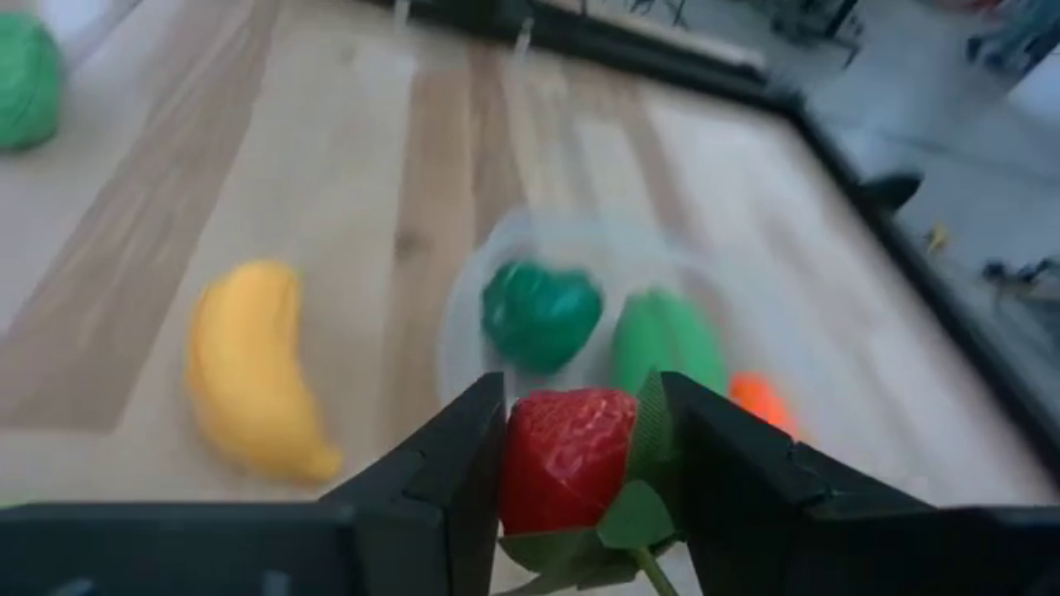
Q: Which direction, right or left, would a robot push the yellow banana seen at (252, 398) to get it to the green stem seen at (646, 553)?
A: Right
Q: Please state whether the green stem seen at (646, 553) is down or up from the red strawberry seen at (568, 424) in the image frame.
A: Down
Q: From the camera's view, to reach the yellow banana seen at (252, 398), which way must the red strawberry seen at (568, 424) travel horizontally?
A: Left
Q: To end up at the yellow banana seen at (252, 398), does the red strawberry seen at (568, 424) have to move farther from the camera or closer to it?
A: Farther
